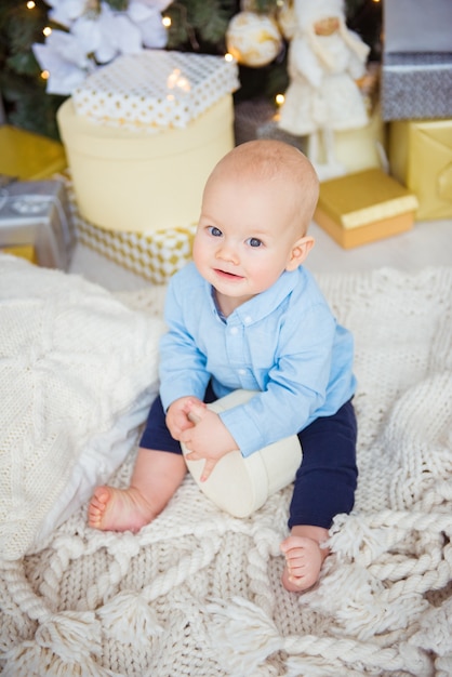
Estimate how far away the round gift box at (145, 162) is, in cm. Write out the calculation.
Opposite edges: (63, 145), (234, 145)
Actual size ≈ 35.0 cm
Size in the image = 234 - 63 = 171 px
Focal length ≈ 750 px
Depth = focal length * actual size / size in the image = 750 * 35.0 / 171 = 153.5 cm
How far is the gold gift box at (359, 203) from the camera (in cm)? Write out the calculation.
Opposite edges: (316, 222), (412, 194)
Actual size ≈ 23.0 cm
Size in the image = sqrt((412 - 316)^2 + (222 - 194)^2) = 100 px
Depth = focal length * actual size / size in the image = 750 * 23.0 / 100 = 172.5 cm
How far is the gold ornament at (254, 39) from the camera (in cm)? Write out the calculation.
Opposite edges: (226, 39), (282, 39)
Actual size ≈ 12.6 cm
Size in the image = 282 - 226 = 56 px
Depth = focal length * actual size / size in the image = 750 * 12.6 / 56 = 168.8 cm
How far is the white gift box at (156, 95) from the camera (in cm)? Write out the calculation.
Opposite edges: (74, 90), (235, 90)
Actual size ≈ 32.9 cm
Size in the image = 235 - 74 = 161 px
Depth = focal length * actual size / size in the image = 750 * 32.9 / 161 = 153.3 cm
